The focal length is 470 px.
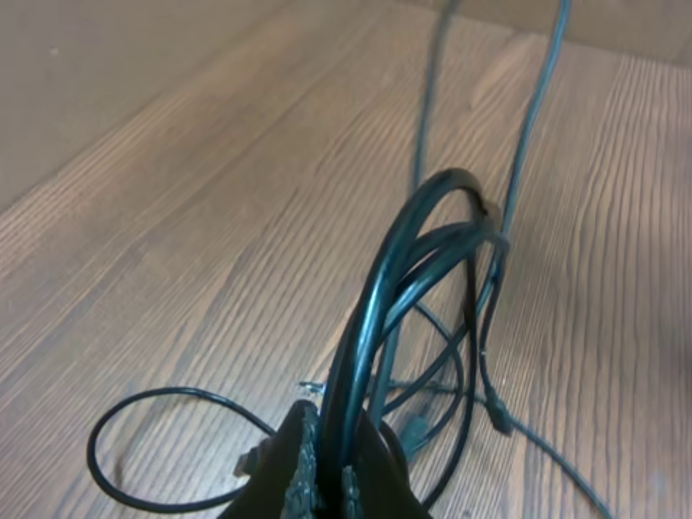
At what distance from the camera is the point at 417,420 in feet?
1.17

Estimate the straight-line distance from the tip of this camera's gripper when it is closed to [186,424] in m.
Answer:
0.29

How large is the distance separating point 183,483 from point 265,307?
152 millimetres

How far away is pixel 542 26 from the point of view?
2.443 ft

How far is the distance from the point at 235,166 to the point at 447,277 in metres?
0.27

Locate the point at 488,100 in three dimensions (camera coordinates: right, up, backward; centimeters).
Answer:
(18.9, 21.3, -62.9)

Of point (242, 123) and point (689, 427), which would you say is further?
point (242, 123)

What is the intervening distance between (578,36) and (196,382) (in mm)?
748

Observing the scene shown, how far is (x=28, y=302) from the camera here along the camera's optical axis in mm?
408

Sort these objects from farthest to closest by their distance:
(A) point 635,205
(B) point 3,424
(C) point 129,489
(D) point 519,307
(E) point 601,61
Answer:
(E) point 601,61 > (A) point 635,205 > (D) point 519,307 > (B) point 3,424 > (C) point 129,489

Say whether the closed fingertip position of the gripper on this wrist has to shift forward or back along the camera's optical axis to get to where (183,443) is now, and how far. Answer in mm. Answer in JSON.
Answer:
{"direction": "forward", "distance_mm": 242}

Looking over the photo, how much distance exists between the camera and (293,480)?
0.205ft

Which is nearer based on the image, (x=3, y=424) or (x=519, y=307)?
(x=3, y=424)

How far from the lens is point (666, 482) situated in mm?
333

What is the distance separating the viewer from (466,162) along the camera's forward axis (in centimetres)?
54.7

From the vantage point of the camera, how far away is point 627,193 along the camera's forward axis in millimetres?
520

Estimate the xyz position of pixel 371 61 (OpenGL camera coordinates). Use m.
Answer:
(0.037, 0.291, -0.687)

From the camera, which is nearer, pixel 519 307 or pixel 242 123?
pixel 519 307

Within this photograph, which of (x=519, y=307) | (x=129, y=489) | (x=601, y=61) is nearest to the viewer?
(x=129, y=489)

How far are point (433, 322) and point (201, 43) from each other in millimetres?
518

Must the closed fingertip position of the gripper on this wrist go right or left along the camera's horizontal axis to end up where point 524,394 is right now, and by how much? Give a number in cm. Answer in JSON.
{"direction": "right", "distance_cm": 14.3}

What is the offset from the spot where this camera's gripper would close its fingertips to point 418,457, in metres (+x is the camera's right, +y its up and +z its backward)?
(0.055, -0.109, -0.243)

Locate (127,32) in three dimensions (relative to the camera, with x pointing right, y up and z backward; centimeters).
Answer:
(-25.7, 26.7, -54.1)

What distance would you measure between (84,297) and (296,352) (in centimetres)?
20.0

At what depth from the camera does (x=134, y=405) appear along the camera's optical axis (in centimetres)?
35.4

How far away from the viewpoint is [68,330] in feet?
1.29

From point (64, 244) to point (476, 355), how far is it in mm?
400
